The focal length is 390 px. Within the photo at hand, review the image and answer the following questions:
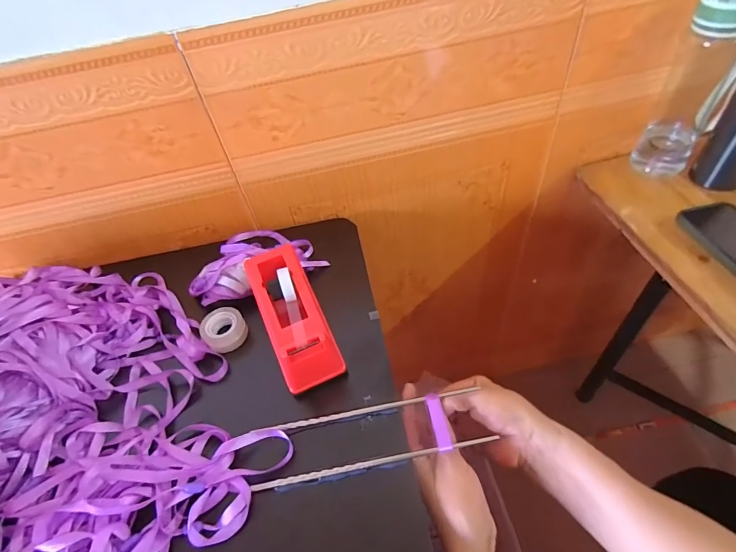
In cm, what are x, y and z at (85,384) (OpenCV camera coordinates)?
(-30.4, 11.7, 41.7)

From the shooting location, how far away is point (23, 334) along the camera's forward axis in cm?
40.1

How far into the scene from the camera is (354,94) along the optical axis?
0.479 meters

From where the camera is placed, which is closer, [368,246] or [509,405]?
[509,405]

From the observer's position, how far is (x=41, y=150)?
1.504 feet

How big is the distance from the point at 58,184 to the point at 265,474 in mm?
446

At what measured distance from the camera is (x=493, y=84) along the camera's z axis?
19.85 inches

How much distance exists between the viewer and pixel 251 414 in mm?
433

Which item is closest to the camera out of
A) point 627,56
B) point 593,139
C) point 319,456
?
point 319,456

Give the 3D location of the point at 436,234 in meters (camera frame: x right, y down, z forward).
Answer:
(0.119, -0.072, 0.688)

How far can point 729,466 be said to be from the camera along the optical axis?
101.5 cm

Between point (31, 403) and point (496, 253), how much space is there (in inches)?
28.10

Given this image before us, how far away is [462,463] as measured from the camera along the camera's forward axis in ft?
1.122

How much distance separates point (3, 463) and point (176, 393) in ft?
0.496

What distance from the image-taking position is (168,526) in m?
0.324

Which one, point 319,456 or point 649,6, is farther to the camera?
point 649,6

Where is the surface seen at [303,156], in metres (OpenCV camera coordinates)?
(-0.087, -0.160, 0.530)

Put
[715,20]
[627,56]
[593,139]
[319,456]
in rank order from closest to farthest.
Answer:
[319,456] < [715,20] < [627,56] < [593,139]

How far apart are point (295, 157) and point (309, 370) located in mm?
300

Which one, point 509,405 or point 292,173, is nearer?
point 509,405

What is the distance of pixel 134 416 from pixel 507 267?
0.675 meters

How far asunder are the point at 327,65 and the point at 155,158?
238 mm

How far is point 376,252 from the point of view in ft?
2.282
